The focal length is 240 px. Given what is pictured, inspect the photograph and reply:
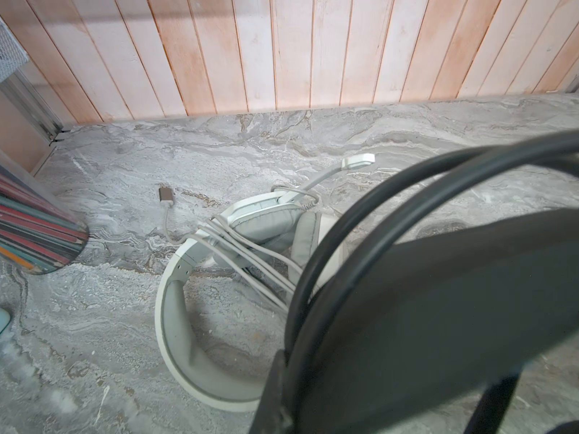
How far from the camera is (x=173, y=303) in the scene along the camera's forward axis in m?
0.245

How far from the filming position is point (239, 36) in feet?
1.516

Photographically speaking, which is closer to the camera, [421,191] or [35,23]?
[421,191]

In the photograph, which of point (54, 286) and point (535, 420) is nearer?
point (535, 420)

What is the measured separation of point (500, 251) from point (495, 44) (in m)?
0.662

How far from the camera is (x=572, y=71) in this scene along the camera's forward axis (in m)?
0.551

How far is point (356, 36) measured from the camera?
0.477m

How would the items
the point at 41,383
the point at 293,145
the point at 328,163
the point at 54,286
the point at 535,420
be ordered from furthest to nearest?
the point at 293,145 → the point at 328,163 → the point at 54,286 → the point at 41,383 → the point at 535,420

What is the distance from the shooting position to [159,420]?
0.228 m

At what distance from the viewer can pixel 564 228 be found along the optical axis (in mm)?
70

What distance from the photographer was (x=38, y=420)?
0.760ft

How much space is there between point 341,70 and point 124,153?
45.3cm

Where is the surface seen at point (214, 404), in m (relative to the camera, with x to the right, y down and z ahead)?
(-0.063, 0.146, 0.201)

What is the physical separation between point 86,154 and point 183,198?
236 mm

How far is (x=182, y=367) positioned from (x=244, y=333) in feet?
0.234

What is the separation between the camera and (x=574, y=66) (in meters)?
0.545

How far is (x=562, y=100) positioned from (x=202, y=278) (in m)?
0.795

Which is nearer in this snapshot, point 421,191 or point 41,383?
point 421,191

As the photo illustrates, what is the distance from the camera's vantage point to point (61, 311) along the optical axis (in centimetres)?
29.2

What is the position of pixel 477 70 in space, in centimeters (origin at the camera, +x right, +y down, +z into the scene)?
(41.5, -30.0, 53.7)

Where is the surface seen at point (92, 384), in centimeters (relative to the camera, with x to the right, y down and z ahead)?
(-20.2, 16.0, 24.8)

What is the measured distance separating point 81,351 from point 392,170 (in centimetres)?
47.8

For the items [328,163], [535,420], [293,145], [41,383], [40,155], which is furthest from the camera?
[40,155]
